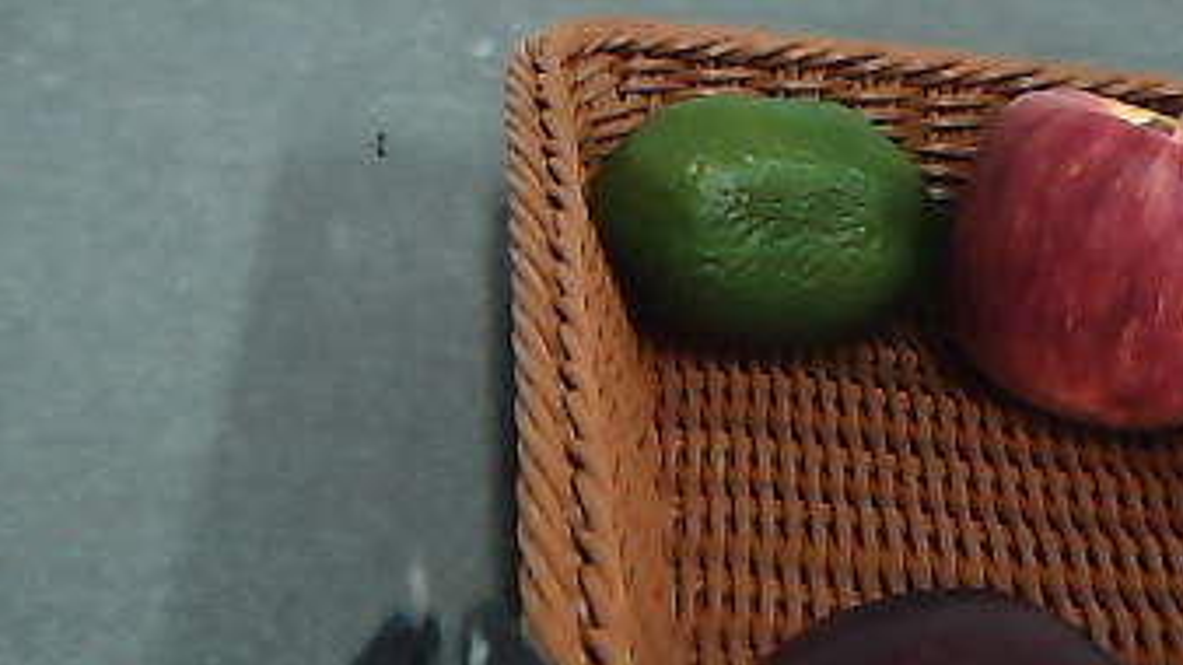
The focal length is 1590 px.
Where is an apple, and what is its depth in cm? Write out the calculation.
Location: (1128, 239)
Edges: (1083, 417), (1155, 114)
Span in pixels = sqrt((1155 - 1083)^2 + (417 - 114)^2) = 311 px
True span ≈ 6.6 cm
Distance = focal length * true span / span in pixels = 1590 * 6.6 / 311 = 33.7 cm
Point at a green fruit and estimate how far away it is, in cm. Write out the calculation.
Location: (761, 222)
Edges: (763, 99), (763, 344)
Span in pixels = 344 - 99 = 245 px
True span ≈ 5.6 cm
Distance = focal length * true span / span in pixels = 1590 * 5.6 / 245 = 36.3 cm
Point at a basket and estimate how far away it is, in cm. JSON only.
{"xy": [715, 502], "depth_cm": 32.5}
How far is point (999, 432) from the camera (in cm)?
36.0
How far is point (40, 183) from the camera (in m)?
0.43
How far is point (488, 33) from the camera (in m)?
0.56
